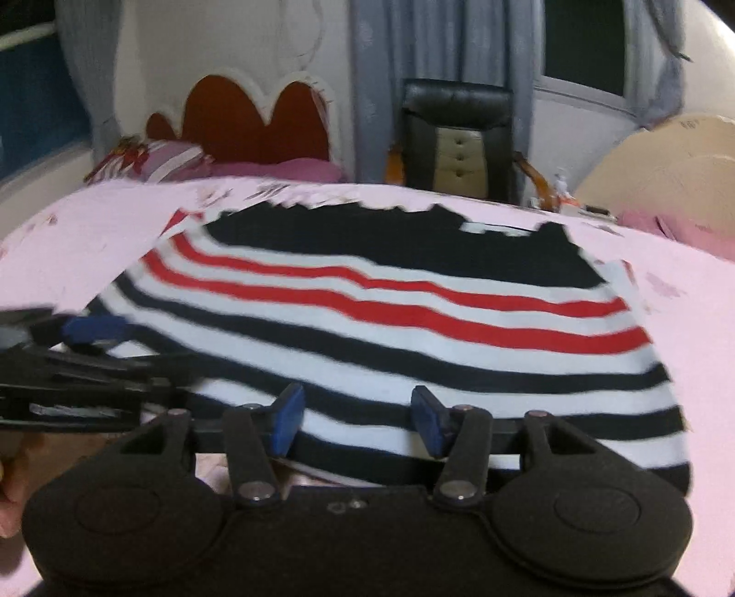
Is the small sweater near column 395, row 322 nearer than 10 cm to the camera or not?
no
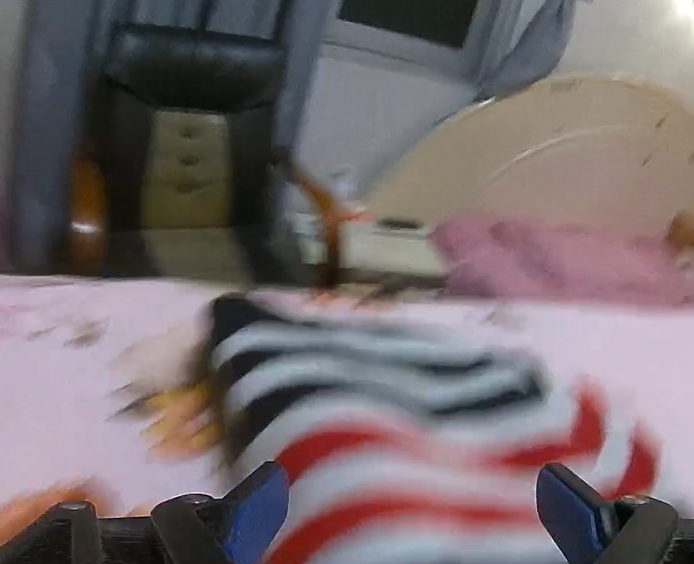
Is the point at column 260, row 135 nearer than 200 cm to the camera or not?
yes
